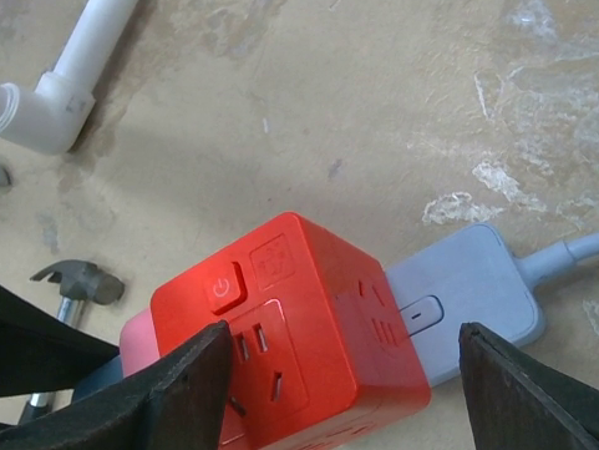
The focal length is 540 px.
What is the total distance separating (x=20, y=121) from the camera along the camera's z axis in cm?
34.2

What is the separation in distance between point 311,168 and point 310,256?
0.124m

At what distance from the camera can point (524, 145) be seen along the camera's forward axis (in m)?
0.209

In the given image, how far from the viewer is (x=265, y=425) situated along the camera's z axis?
0.460 ft

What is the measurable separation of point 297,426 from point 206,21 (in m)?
0.274

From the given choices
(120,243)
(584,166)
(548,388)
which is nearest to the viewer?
(548,388)

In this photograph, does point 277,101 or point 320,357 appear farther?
point 277,101

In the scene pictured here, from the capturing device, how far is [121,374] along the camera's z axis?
0.201 meters

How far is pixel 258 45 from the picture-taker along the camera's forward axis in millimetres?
308

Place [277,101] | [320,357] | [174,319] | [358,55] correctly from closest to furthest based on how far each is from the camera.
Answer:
[320,357]
[174,319]
[358,55]
[277,101]

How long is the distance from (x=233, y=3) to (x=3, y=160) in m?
0.224

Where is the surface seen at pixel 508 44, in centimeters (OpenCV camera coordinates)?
(8.9, -7.7, 22.4)

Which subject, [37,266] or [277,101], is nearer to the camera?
[277,101]

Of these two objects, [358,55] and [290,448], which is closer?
[290,448]

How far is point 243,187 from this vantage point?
0.943 ft

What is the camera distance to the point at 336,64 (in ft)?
0.898

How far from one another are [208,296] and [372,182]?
11.0 centimetres

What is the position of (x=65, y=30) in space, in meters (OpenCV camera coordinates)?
(-0.174, -0.145, 0.427)

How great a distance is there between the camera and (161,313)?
171 mm

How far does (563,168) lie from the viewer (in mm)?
199

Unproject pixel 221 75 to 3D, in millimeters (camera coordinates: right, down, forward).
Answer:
(-44, -85, 319)

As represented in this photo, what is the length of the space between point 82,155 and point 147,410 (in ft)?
1.044

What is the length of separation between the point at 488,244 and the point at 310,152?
0.376 ft
